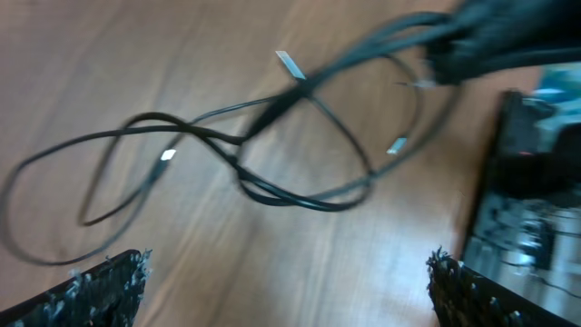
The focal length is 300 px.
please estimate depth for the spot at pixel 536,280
43 cm, roughly.
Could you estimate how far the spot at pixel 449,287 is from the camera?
That's 8 cm.
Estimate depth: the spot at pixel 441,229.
Close to 43 cm.
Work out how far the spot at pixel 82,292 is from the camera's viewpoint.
7 cm.
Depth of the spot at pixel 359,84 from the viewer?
Estimated at 45 cm.
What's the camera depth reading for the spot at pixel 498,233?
It's 42 cm away.
